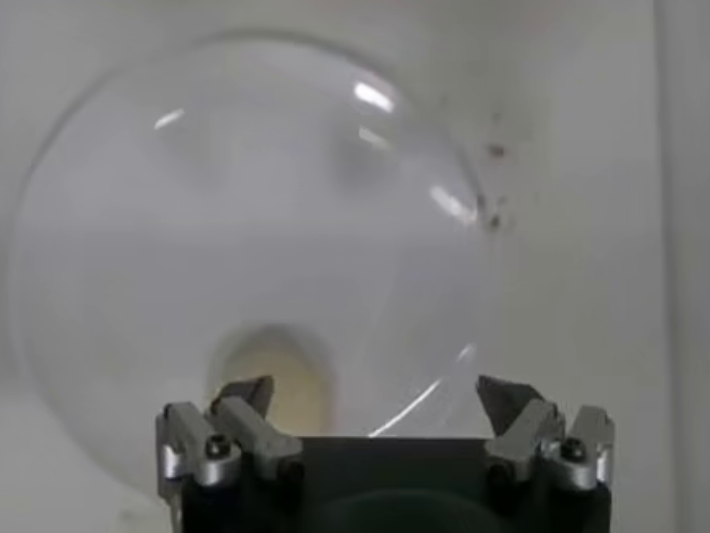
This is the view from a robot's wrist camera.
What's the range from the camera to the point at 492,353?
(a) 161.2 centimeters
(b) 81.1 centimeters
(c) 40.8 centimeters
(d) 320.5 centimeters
c
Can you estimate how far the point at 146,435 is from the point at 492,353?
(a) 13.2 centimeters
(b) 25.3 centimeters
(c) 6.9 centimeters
b
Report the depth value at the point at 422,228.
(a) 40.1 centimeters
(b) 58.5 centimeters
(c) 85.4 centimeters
a
